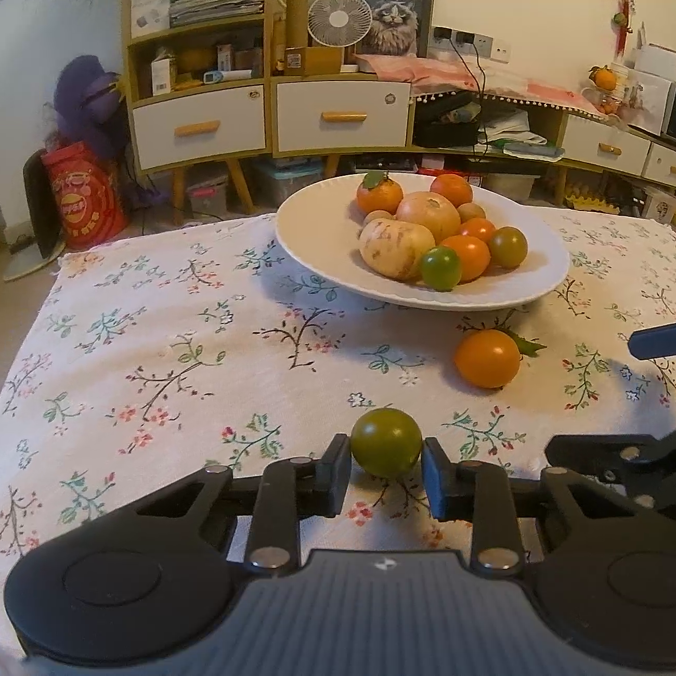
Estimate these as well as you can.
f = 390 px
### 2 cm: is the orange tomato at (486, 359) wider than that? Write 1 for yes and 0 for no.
1

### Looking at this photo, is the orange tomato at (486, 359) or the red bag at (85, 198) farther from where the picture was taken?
the red bag

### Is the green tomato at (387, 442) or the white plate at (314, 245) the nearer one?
The green tomato is closer to the camera.

